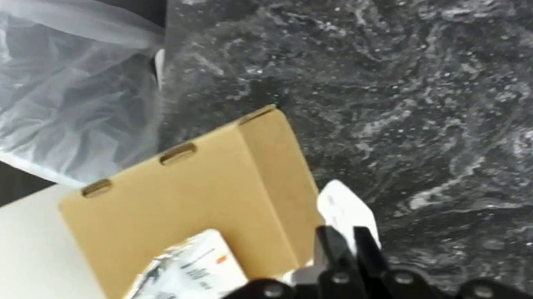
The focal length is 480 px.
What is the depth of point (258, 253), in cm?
38.1
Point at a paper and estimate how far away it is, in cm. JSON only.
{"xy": [189, 278], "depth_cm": 39.0}
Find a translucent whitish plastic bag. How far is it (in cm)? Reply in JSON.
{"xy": [66, 47], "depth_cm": 85.7}
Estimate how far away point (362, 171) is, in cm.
40.8
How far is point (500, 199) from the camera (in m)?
0.372
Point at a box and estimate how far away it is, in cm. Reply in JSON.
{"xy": [227, 184], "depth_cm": 37.0}
